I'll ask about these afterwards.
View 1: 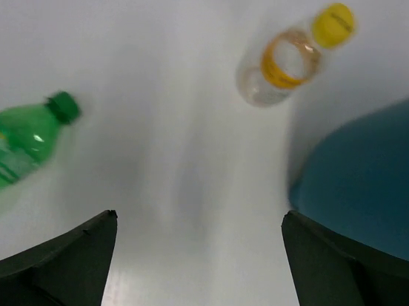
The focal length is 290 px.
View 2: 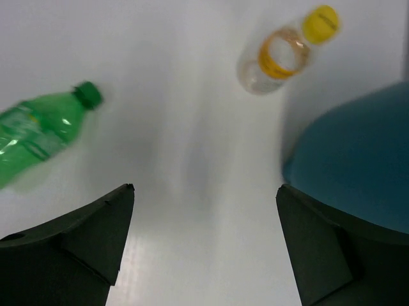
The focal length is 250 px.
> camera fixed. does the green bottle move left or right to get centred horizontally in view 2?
Right.
